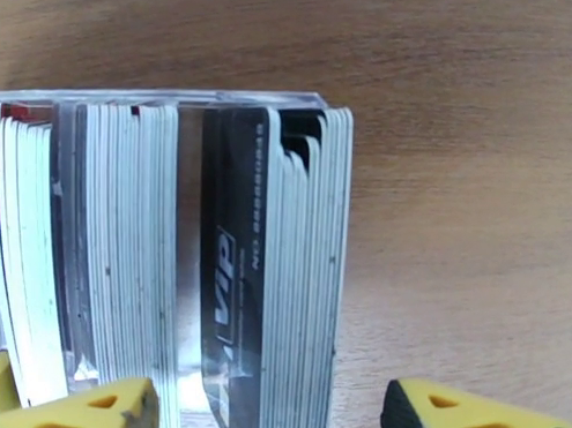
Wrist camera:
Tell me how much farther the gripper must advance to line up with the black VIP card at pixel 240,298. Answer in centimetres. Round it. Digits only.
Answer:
2
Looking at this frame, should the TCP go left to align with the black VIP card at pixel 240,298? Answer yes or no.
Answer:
Yes
